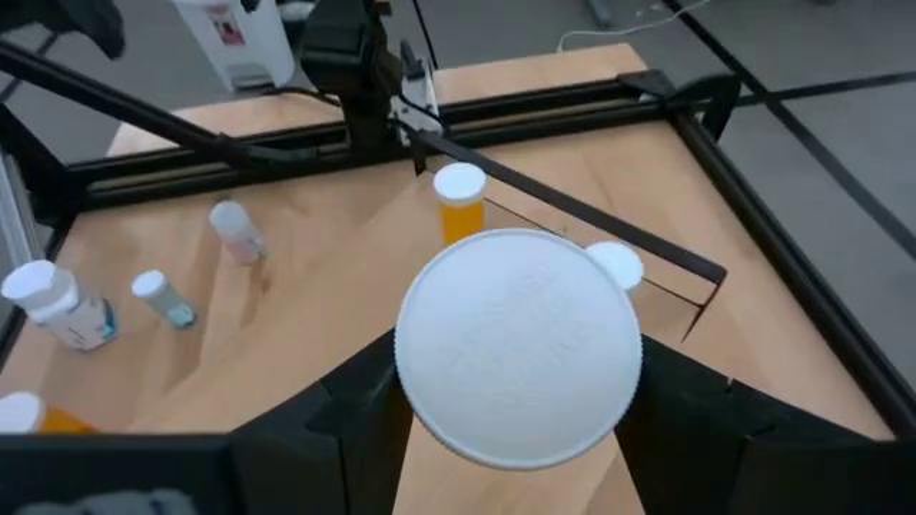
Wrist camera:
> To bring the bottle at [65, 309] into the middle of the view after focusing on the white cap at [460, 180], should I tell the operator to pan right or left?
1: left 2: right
1: left
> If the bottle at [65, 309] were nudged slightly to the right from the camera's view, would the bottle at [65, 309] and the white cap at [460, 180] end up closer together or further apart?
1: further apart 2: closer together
2: closer together
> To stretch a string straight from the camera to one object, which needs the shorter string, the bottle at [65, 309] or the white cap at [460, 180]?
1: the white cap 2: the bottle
1: the white cap
